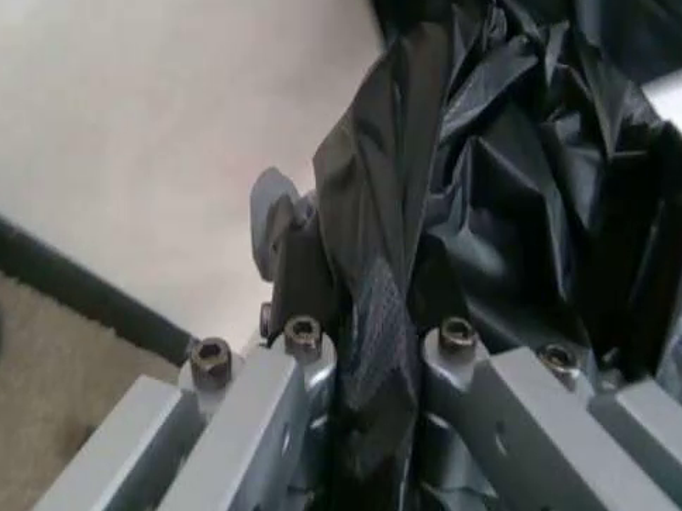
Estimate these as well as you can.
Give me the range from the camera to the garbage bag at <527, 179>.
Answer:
13.8 cm
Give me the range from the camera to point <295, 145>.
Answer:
37.6 cm
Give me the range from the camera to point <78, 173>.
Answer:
36.1 cm
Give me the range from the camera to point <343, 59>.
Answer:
32.4 cm
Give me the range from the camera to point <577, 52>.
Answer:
14.7 cm
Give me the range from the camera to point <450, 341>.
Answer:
9.3 cm
